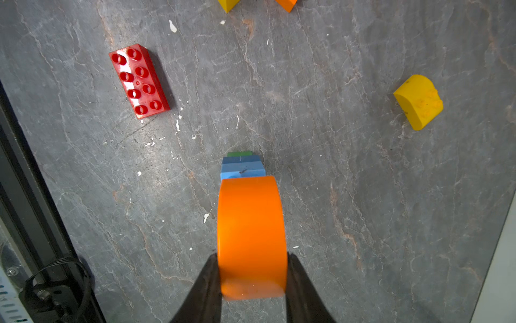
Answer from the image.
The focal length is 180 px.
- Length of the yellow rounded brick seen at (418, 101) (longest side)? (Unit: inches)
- I make the yellow rounded brick seen at (418, 101) about 2.3 inches.
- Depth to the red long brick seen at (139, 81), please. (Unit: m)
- That's 0.189 metres.
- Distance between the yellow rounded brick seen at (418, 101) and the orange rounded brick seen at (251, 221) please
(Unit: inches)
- They're about 10.5 inches apart.
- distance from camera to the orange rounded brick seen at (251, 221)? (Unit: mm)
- It's roughly 88 millimetres from the lens.
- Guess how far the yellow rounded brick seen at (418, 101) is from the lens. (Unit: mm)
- The yellow rounded brick seen at (418, 101) sits about 224 millimetres away.
